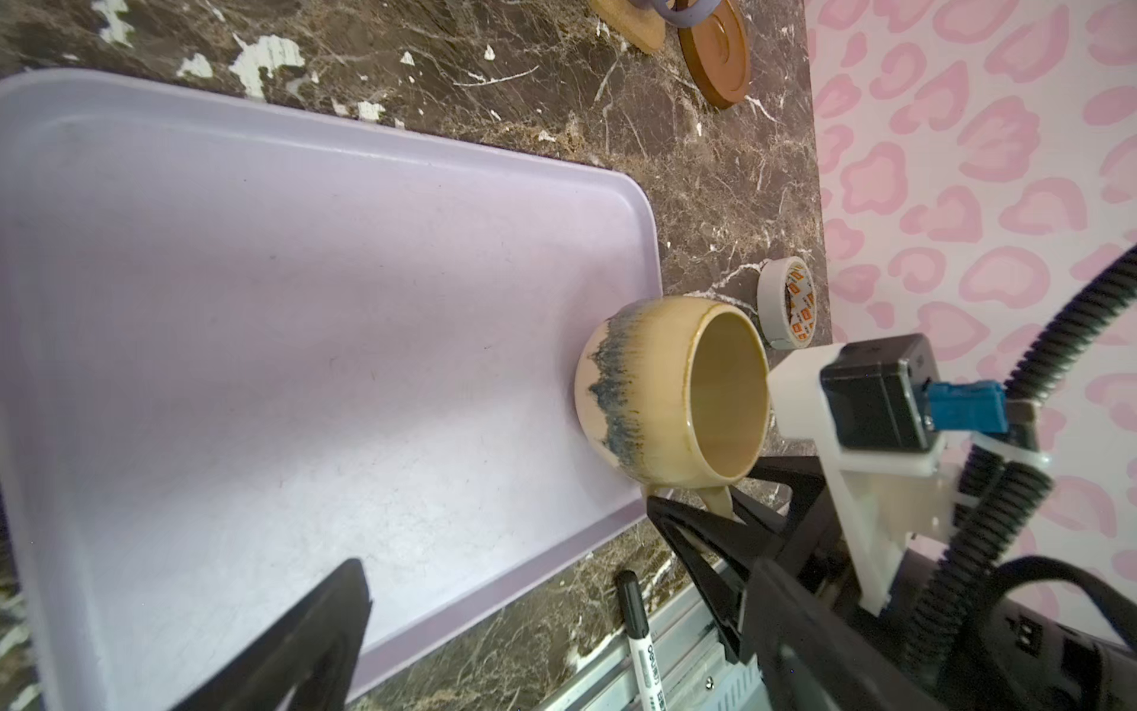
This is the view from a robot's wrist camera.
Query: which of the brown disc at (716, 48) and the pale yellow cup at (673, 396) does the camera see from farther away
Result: The brown disc, by depth.
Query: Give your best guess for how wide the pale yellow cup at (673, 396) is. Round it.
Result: 0.11 metres wide.
